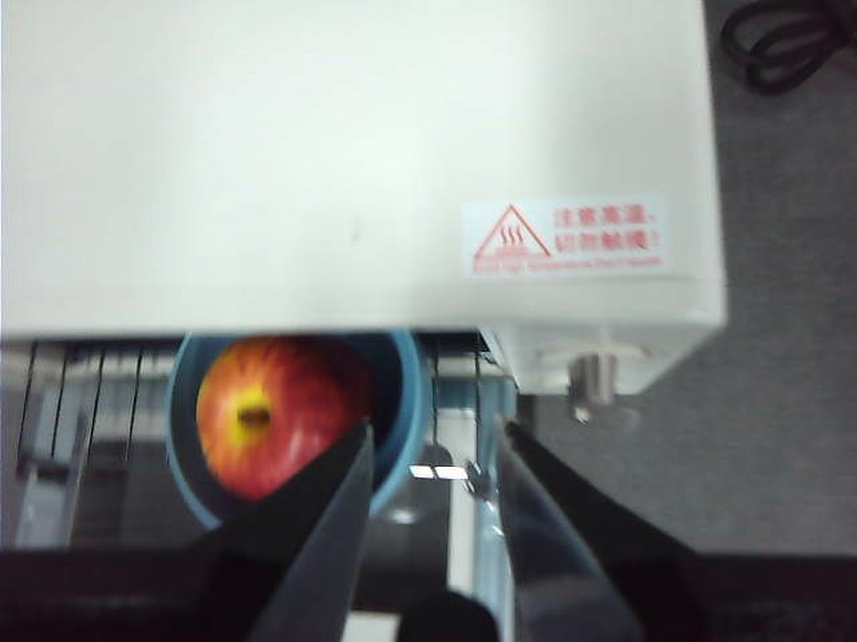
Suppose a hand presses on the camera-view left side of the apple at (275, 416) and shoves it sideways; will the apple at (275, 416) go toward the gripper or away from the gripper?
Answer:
toward the gripper
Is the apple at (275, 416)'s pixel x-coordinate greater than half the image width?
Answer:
no
